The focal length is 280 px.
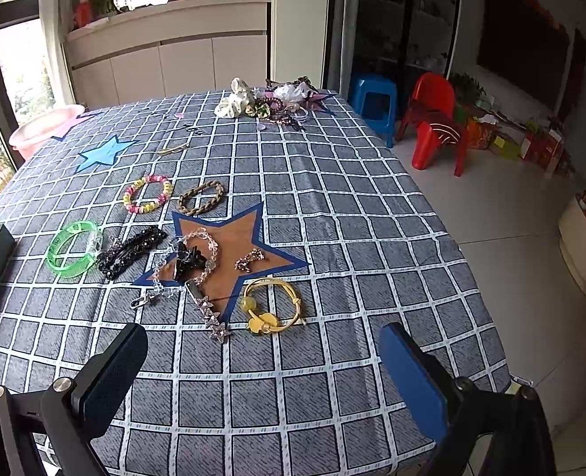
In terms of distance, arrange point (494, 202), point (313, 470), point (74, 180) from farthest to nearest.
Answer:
point (494, 202), point (74, 180), point (313, 470)

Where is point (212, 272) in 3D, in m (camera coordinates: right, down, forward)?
(-0.073, 0.031, 0.242)

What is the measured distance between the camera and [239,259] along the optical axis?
25.5 centimetres

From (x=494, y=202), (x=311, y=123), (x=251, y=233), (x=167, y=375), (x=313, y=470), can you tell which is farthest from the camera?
(x=494, y=202)

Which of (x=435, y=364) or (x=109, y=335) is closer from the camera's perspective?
(x=435, y=364)

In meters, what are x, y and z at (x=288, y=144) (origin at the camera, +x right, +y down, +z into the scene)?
(-0.006, -0.146, 0.414)

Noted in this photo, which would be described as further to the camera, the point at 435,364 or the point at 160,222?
the point at 160,222

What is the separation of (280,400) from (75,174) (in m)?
0.452

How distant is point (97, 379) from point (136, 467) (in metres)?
0.141

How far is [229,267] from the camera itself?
248 mm

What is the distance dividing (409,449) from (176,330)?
0.685 ft

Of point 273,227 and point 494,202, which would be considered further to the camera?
point 494,202

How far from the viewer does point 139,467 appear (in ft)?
0.387

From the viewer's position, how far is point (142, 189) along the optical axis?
31.6 centimetres

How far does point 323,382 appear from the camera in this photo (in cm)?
18.4

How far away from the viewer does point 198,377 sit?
0.576 ft

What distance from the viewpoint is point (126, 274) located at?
227mm

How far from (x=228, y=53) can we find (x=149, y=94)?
19.55 inches

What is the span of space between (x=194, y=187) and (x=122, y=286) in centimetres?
15.8

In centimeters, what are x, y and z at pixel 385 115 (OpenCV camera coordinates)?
(59.0, -75.9, 152.7)

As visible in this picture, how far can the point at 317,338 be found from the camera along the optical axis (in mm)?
208

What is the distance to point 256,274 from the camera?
245 mm

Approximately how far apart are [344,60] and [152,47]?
3.249ft
